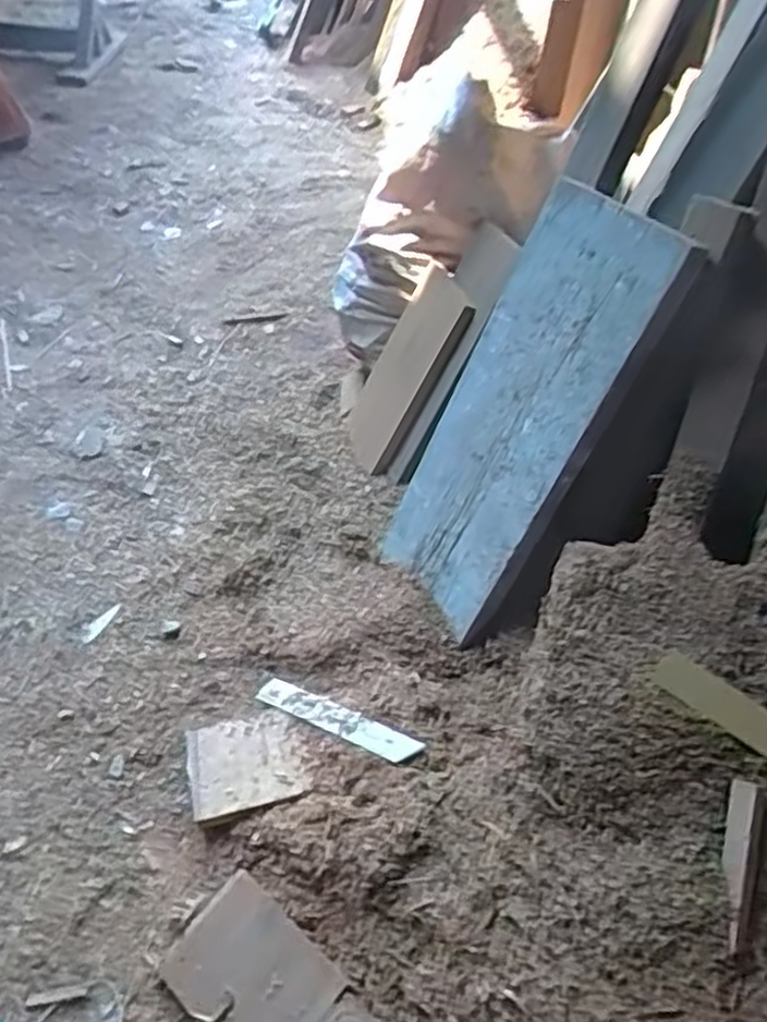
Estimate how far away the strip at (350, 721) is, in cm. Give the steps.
Edges: (263, 685), (415, 756)
Actual span ≈ 23.8 cm
Apparent span = √((415 - 263)² + (756 - 685)²) = 168 px
Focal length ≈ 790 px
Distance from the camera = focal length × actual span / apparent span = 790 × 23.8 / 168 = 111.9 cm
